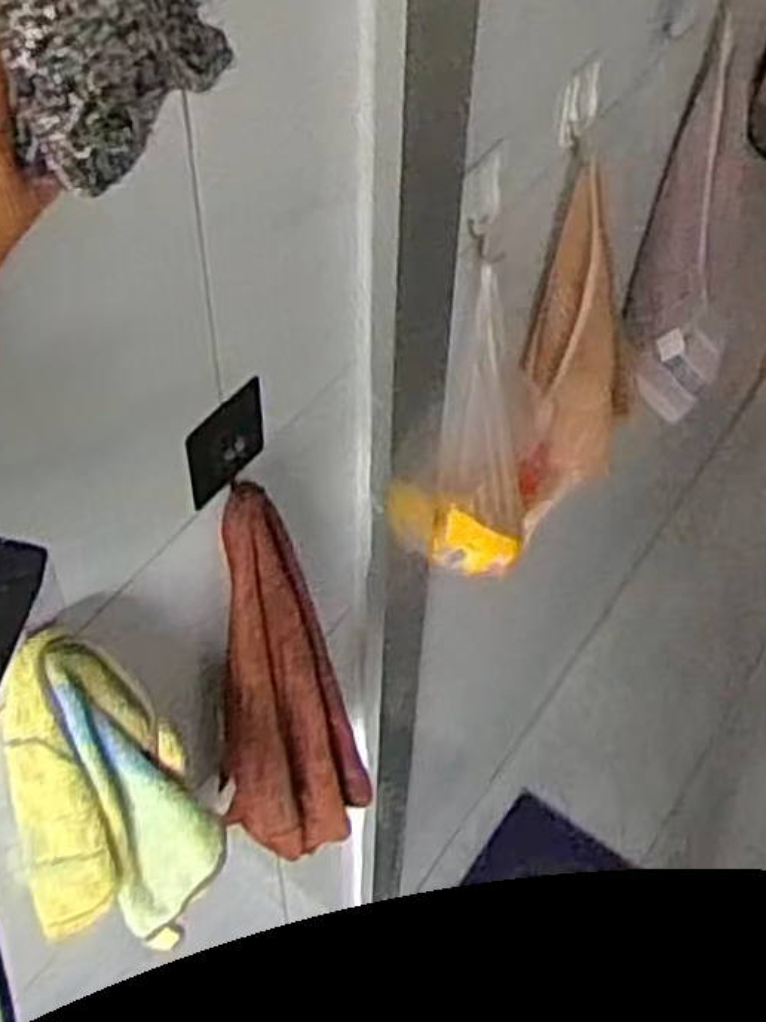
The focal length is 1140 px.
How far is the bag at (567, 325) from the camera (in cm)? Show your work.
Opposite edges: (580, 158), (572, 489)
Actual span ≈ 30.8 cm
Apparent span = √((580 − 572)² + (489 − 158)²) = 331 px
Depth = focal length × actual span / apparent span = 1140 × 30.8 / 331 = 106.1 cm
